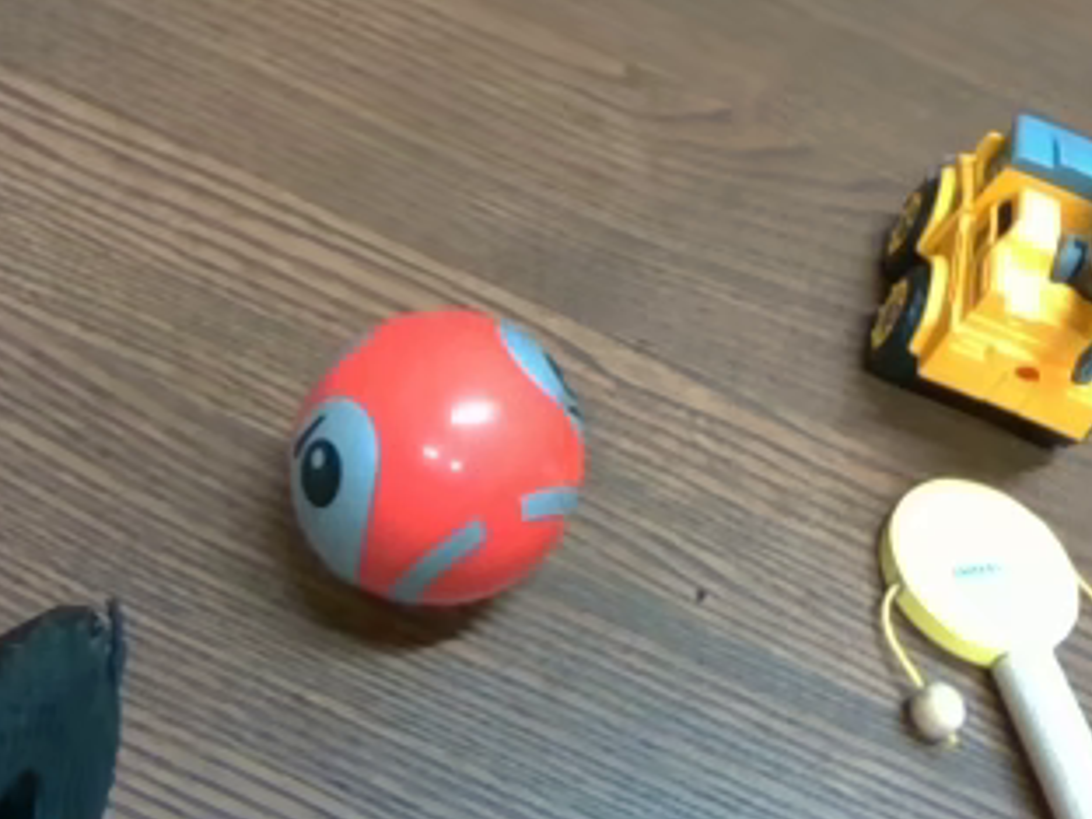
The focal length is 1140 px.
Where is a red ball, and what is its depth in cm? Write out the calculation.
Location: (439, 435)
Opposite edges: (292, 458), (582, 458)
Apparent span = 582 − 292 = 290 px
Actual span ≈ 5.5 cm
Depth = focal length × actual span / apparent span = 1140 × 5.5 / 290 = 21.6 cm
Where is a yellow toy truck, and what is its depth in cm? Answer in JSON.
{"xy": [1044, 274], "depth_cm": 29.5}
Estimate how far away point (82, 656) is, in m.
0.09
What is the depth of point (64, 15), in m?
0.33
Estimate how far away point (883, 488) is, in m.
0.30
